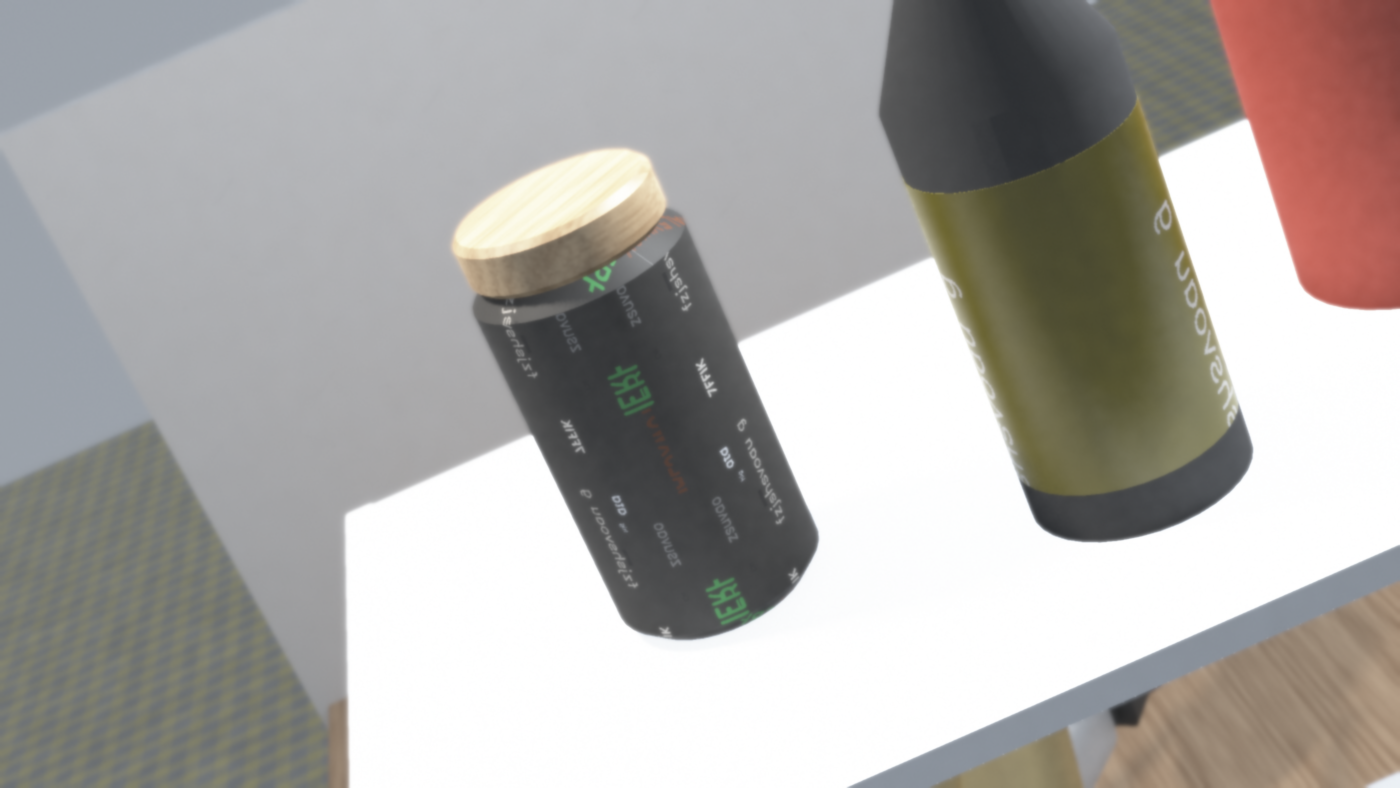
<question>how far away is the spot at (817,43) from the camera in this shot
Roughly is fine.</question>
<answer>1.8 meters</answer>
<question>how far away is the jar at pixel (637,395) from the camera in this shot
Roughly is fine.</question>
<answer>0.6 meters</answer>
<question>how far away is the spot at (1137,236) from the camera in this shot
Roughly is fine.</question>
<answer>0.5 meters</answer>
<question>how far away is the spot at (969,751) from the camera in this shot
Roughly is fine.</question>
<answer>0.5 meters</answer>
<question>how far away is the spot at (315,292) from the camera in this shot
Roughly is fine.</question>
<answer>1.8 meters</answer>
